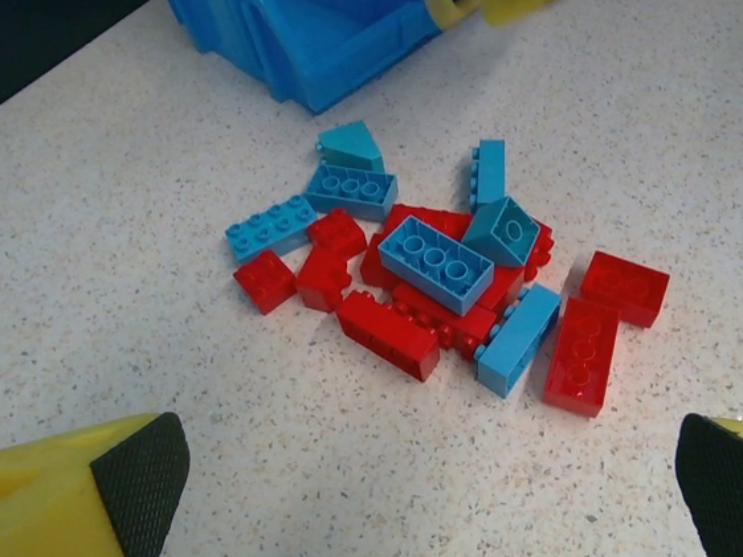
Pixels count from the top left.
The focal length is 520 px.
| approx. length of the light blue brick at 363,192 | 2.7 in. |
